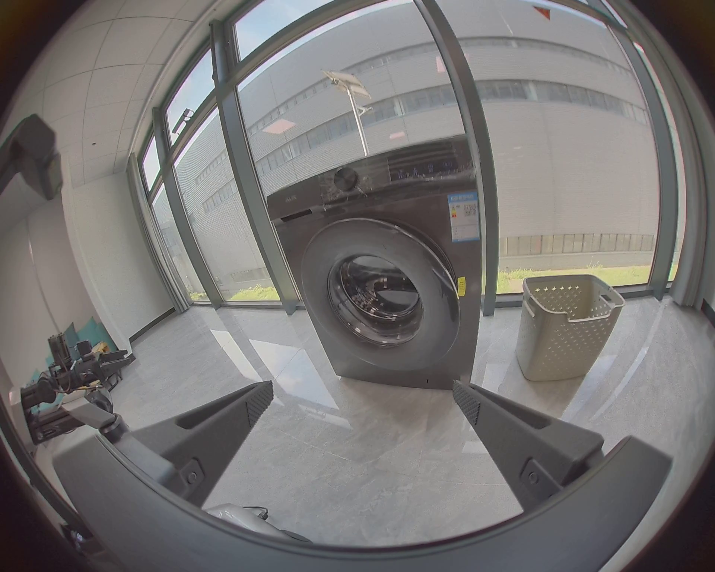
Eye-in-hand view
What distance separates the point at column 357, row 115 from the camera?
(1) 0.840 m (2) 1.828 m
1

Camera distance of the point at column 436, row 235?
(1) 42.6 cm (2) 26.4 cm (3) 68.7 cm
1

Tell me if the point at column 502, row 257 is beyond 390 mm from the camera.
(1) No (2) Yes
2

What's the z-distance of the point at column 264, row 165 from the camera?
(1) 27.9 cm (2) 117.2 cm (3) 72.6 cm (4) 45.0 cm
2

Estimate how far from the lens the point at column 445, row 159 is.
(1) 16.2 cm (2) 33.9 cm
2

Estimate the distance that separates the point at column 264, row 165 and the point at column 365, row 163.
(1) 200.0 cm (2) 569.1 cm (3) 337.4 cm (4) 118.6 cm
4

